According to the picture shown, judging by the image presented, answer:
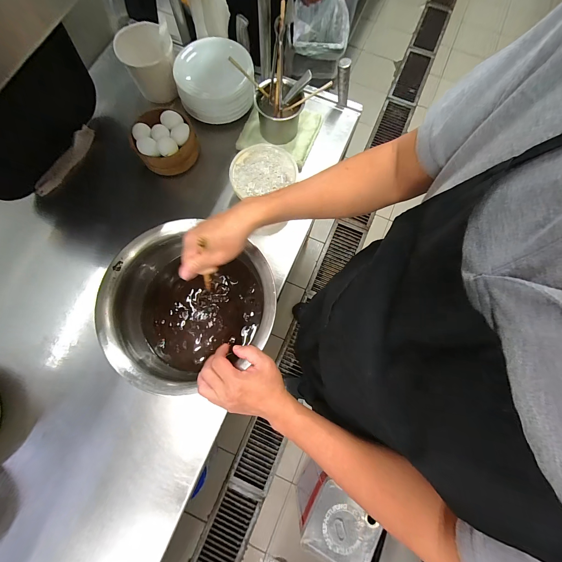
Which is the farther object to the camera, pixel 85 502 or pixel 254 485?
pixel 254 485

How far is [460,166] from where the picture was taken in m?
0.245

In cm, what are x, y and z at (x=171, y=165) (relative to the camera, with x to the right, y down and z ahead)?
(-26.0, -27.6, 60.6)

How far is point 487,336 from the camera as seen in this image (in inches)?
6.62

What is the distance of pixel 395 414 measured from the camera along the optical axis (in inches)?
9.65

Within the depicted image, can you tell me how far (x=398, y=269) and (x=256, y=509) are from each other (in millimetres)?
1474

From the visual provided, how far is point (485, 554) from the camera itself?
20.8cm

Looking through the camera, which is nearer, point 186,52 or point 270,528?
point 186,52

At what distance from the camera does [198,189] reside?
664 mm

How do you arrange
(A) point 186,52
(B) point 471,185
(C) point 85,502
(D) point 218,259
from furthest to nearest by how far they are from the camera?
1. (A) point 186,52
2. (C) point 85,502
3. (D) point 218,259
4. (B) point 471,185

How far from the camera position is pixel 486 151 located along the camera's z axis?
214mm

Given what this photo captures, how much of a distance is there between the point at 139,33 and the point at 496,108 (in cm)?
78.5

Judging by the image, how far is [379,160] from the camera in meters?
0.355

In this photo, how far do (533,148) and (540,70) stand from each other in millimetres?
64

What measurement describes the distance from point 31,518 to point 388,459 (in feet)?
2.288

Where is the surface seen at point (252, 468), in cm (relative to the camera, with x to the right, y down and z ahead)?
(-14.1, 92.9, 125.7)

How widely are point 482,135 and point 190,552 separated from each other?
1.781 metres

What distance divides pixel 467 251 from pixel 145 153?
2.134 feet

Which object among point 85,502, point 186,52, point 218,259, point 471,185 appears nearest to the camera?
point 471,185

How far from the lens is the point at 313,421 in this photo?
0.365 metres

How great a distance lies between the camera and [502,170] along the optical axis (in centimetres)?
18.5

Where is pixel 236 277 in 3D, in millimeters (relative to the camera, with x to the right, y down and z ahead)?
(-93, -8, 532)

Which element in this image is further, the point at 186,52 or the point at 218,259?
the point at 186,52
